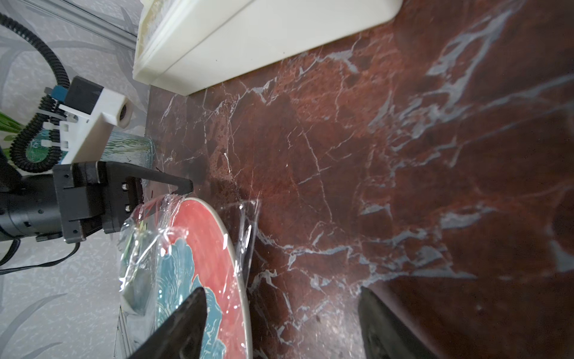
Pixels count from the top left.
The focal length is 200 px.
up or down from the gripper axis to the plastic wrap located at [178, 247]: down
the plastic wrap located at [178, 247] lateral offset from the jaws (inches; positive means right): -5
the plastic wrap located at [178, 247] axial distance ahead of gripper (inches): 5
